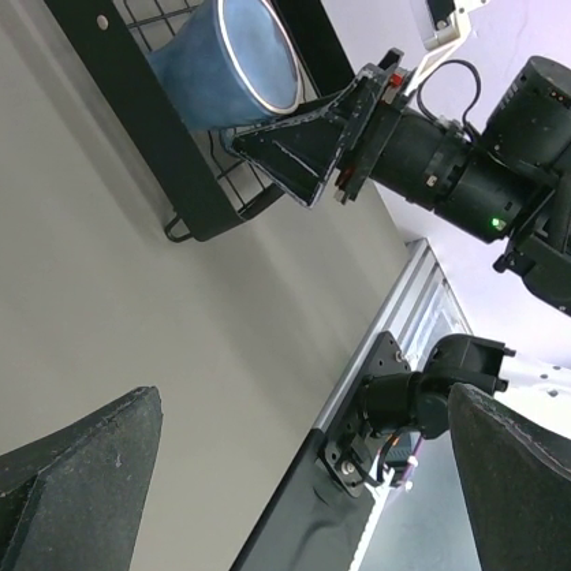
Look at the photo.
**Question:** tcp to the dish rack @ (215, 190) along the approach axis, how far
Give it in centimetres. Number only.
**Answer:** 23.5

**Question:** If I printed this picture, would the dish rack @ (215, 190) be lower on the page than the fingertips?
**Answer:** no

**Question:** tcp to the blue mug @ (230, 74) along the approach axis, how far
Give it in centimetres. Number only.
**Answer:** 27.3

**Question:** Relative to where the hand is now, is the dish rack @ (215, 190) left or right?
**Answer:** left

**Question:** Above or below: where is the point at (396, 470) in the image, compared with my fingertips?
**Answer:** below

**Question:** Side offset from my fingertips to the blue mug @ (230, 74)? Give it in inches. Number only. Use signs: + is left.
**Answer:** 1.9

